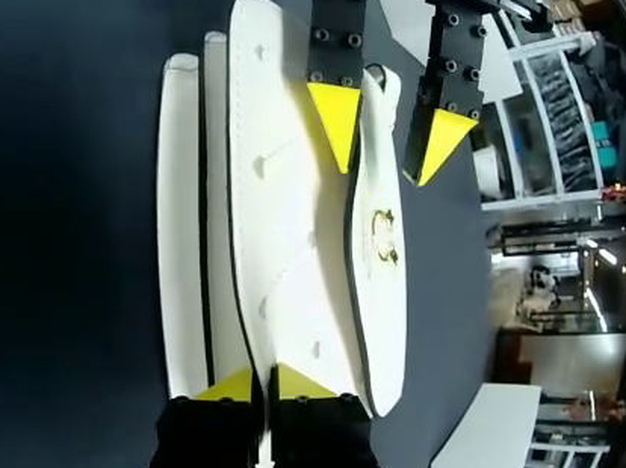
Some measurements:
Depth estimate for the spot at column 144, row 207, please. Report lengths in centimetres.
I'd estimate 12.4 centimetres.
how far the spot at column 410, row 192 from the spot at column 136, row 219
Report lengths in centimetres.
Just about 26.8 centimetres.
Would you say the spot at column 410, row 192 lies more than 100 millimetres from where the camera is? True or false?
true
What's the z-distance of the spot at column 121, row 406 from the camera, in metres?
Looks like 0.104 metres.
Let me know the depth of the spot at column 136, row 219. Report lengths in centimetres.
The spot at column 136, row 219 sits about 12.1 centimetres away.
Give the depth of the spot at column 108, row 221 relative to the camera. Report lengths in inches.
4.4 inches from the camera.
